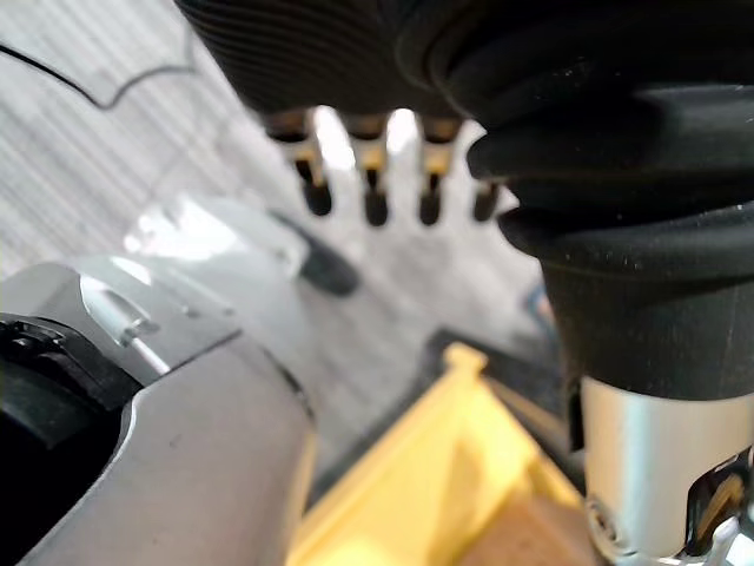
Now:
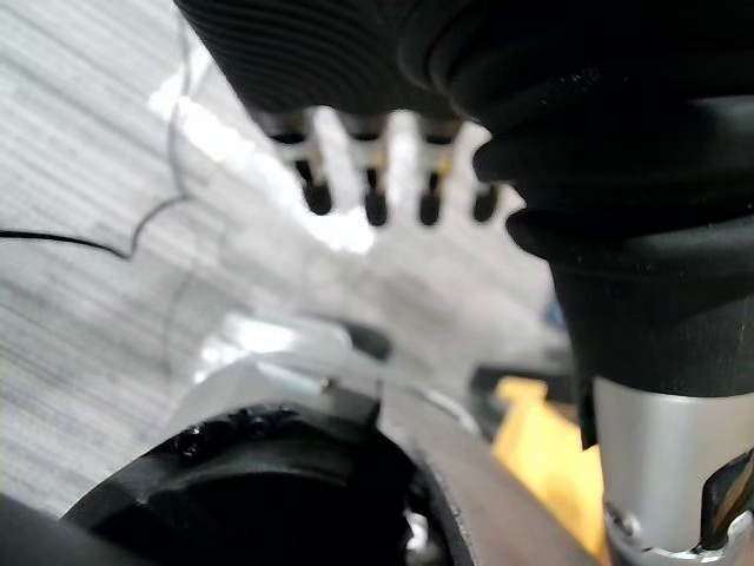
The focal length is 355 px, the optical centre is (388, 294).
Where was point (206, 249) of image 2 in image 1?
[203, 129]
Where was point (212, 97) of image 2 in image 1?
out of view
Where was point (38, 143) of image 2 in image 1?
out of view
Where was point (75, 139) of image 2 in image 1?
out of view
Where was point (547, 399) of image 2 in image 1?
[484, 372]
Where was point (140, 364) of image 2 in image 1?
[112, 223]
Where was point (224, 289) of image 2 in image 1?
[210, 175]
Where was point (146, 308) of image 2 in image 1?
[130, 170]
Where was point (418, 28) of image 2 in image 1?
on the gripper
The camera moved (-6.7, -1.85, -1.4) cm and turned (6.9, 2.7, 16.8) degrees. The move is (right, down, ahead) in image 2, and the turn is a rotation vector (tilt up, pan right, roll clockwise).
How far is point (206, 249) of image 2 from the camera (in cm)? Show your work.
In image 1: (203, 129)
Lens distortion: small
With the camera's turn undone = (203, 129) rotated by (-6.9, -2.7, -16.8) degrees = (155, 235)
Shift in x = 155 - 206 = -51 px
Pixels from centre = 155 - 388 = -233 px
Depth = (focal length * move right - pixels from centre * move ahead) / shift = (355 * (-6.7) - (-233) * (-1.4)) / (-51) = (-2378.5 - 326.2) / (-51) = -2704.7 / (-51) = 53.0 cm
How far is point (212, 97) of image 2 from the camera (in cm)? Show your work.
In image 1: out of view, so can't triangulate
Depth ~ 55.4 cm
